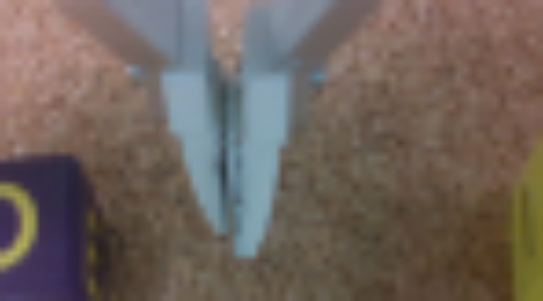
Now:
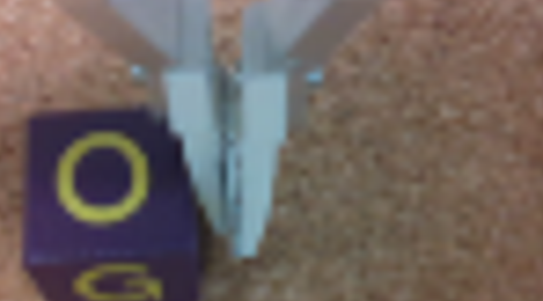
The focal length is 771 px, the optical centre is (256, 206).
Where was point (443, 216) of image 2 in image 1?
[247, 273]
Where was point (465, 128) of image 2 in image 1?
[283, 185]
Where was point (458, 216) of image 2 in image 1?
[261, 274]
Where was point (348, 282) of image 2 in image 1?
out of view
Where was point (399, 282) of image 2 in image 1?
out of view
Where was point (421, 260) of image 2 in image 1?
out of view
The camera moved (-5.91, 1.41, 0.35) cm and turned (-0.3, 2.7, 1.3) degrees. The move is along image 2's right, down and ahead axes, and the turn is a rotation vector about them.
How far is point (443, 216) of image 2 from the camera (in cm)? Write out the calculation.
In image 1: (247, 273)
Lens distortion: small
With the camera's turn undone = (247, 273) rotated by (0.3, -2.7, -1.3) degrees = (212, 270)
Shift in x = 212 - 443 = -231 px
Pixels from centre = 212 - 256 = -44 px
Depth = (focal length × move right - pixels from centre × move ahead) / shift = (771 × (-5.91) - (-44) × 0.35) / (-231) = (-4556.61 - (-15.4)) / (-231) = -4541.21 / (-231) = 19.7 cm
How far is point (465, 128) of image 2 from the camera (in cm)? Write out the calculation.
In image 1: (283, 185)
Lens distortion: small
With the camera's turn undone = (283, 185) rotated by (0.3, -2.7, -1.3) degrees = (246, 181)
Shift in x = 246 - 465 = -219 px
Pixels from centre = 246 - 256 = -10 px
Depth = (focal length × move right - pixels from centre × move ahead) / shift = (771 × (-5.91) - (-10) × 0.35) / (-219) = (-4556.61 - (-3.5)) / (-219) = -4553.11 / (-219) = 20.8 cm
